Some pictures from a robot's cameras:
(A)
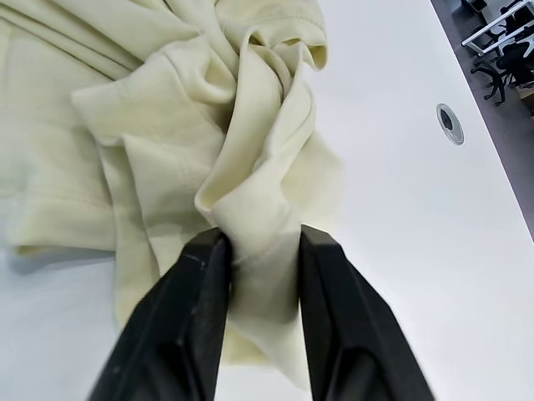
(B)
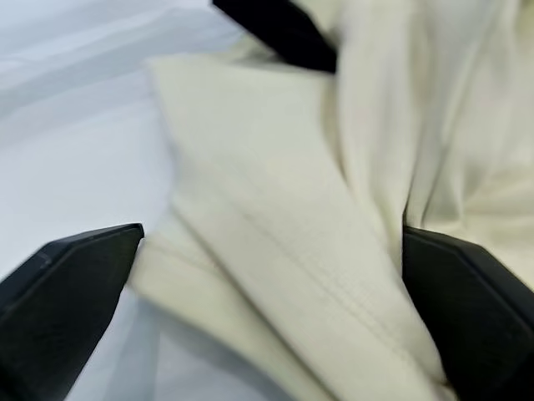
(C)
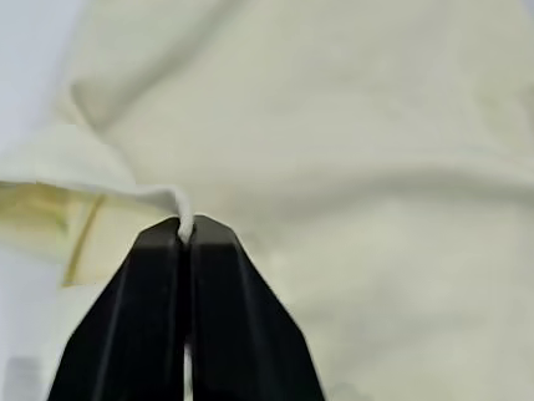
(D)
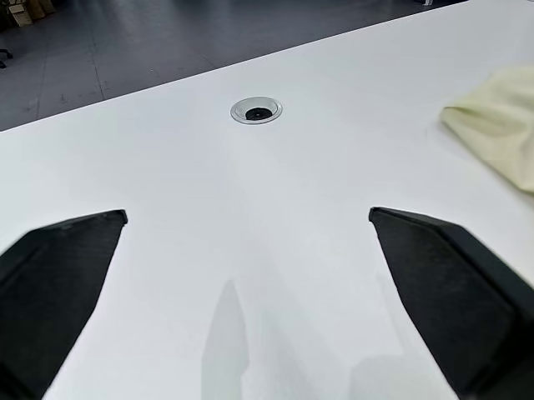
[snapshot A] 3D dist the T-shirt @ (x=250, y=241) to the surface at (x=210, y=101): 6.8 cm
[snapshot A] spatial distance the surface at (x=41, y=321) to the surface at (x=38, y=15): 12.6 cm
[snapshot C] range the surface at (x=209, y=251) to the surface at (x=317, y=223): 11.1 cm
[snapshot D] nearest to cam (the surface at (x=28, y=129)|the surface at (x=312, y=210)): The surface at (x=312, y=210)
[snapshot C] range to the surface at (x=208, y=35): 18.9 cm
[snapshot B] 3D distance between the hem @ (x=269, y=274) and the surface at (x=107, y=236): 5.0 cm
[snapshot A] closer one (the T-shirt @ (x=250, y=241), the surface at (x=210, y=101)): The T-shirt @ (x=250, y=241)
